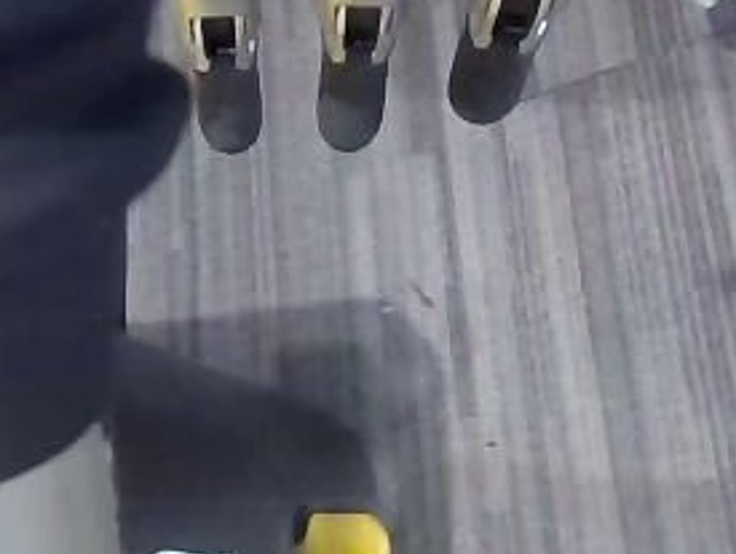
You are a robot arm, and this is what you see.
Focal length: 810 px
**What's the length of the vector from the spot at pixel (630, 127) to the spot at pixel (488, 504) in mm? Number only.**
322

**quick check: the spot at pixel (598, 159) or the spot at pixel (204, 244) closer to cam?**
spot at pixel (598, 159)

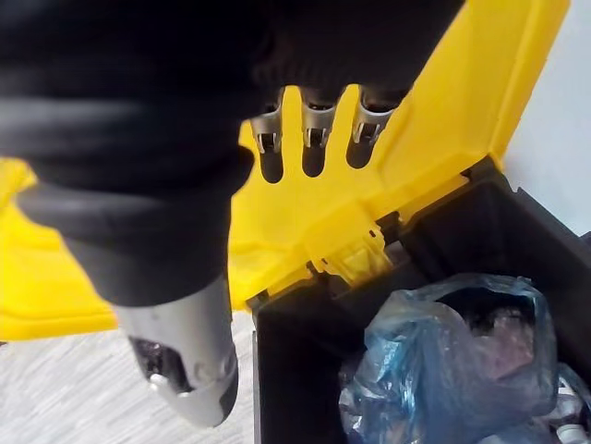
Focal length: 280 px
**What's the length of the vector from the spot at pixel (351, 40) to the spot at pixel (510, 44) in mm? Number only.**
246

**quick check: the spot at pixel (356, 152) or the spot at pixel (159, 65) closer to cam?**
spot at pixel (159, 65)

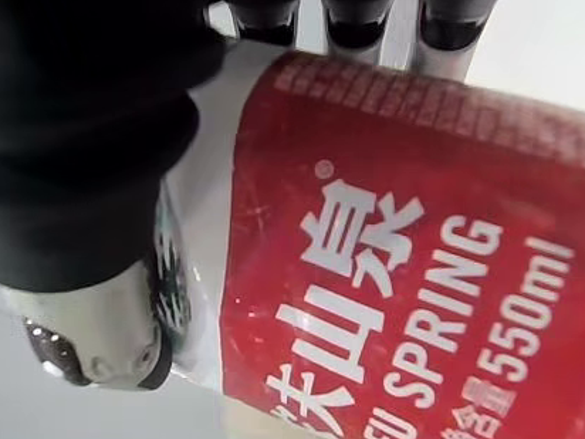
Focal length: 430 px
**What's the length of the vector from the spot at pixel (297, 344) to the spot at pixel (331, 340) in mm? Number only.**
6

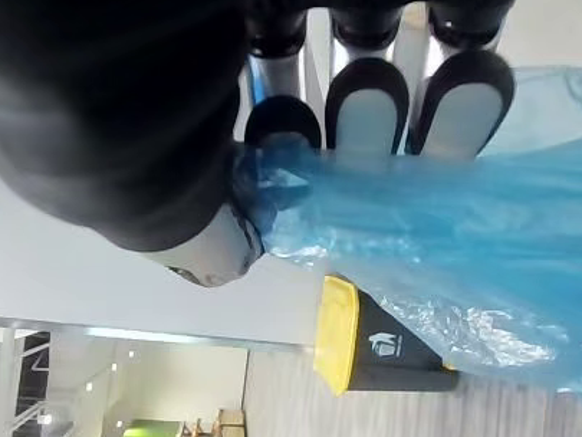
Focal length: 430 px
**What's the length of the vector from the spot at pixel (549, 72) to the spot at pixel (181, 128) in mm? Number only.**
114

